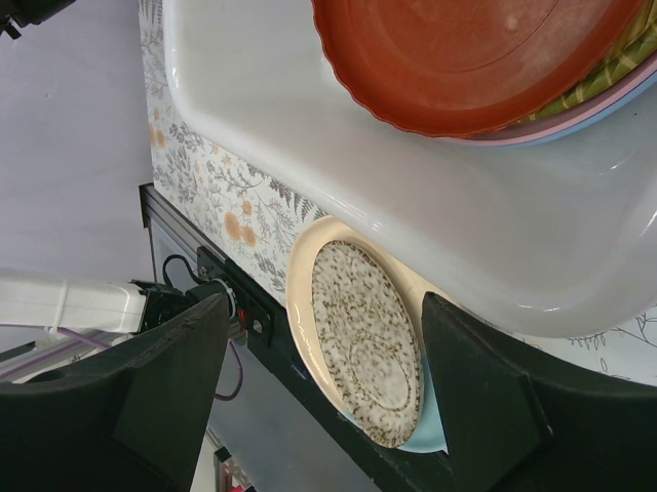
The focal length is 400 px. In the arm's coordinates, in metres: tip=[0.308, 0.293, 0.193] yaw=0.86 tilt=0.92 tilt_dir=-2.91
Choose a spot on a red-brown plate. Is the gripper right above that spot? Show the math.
Red-brown plate: at (436, 67)
Going straight down, the gripper lands at: (405, 266)
Offset right in the image ~ -0.047 m (as if seen from straight overhead; perspective puts the point's pixel right of the landing spot)
Offset up in the image ~ 0.085 m
Image right, in the arm's axes = (cos(yaw), sin(yaw)) = (cos(0.86), sin(0.86)) = (0.652, 0.758)
Image up, in the arm's axes = (-sin(yaw), cos(yaw)) = (-0.758, 0.652)
Move = offset right * image right + offset up * image up = -0.047 * (0.652, 0.758) + 0.085 * (-0.758, 0.652) = (-0.095, 0.020) m
Goal = tip + move = (0.308, 0.293) + (-0.095, 0.020) = (0.213, 0.313) m
Length of the move = sqrt((-0.095)**2 + 0.020**2) = 0.097 m
Lined up (within 0.02 m)? 0.097 >= 0.02, so no
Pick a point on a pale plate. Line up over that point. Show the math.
Pale plate: at (427, 440)
Going straight down, the gripper lands at: (405, 266)
Offset right in the image ~ -0.023 m (as if seen from straight overhead; perspective puts the point's pixel right of the landing spot)
Offset up in the image ~ -0.183 m
Image right, in the arm's axes = (cos(yaw), sin(yaw)) = (cos(0.86), sin(0.86)) = (0.652, 0.758)
Image up, in the arm's axes = (-sin(yaw), cos(yaw)) = (-0.758, 0.652)
Move = offset right * image right + offset up * image up = -0.023 * (0.652, 0.758) + (-0.183) * (-0.758, 0.652) = (0.124, -0.137) m
Goal = tip + move = (0.308, 0.293) + (0.124, -0.137) = (0.432, 0.156) m
Length of the move = sqrt(0.124**2 + (-0.137)**2) = 0.185 m
Lined up to begin with (within 0.02 m)? 0.185 >= 0.02, so no
